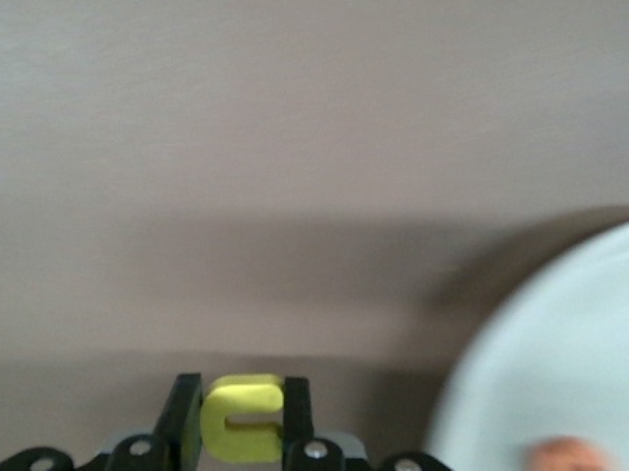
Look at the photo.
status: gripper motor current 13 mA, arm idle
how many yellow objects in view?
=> One
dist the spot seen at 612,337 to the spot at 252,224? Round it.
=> 14 cm.
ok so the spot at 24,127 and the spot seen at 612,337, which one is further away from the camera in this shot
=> The spot seen at 612,337.
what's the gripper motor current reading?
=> 13 mA
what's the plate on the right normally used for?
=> Holding or serving food
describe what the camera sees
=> A black gripper holds a yellow S-like piece over a plain greyish surface, with a pale round plate at right that has a blurry orange-pink item on it.
